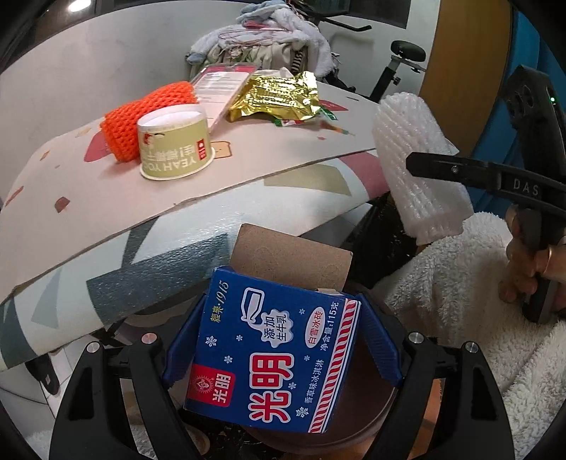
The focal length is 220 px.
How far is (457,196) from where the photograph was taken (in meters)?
0.12

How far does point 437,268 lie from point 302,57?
100.2 centimetres

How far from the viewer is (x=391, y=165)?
0.15 metres

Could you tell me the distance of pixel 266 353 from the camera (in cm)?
9.2

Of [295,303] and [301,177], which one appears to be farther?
[301,177]

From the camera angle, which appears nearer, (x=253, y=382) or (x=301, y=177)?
(x=253, y=382)

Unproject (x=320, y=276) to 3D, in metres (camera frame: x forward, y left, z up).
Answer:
(0.132, -0.024, -0.025)

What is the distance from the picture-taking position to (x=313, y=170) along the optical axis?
214 mm

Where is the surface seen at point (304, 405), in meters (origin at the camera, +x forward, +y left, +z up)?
(0.086, -0.012, -0.087)

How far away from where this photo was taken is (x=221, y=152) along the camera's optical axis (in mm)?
222

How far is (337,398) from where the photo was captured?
8.8 cm

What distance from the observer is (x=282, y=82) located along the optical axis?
27.9 cm

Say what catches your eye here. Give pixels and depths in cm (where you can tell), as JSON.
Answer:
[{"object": "blue ice-cream carton", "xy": [275, 354], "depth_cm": 9.3}, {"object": "round brown bin", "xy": [357, 418]}]

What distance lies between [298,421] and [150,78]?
1370 millimetres

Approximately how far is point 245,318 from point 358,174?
196 mm

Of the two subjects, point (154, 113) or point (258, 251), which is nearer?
point (258, 251)

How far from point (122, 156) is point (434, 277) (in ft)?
1.50

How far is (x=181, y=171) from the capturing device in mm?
183
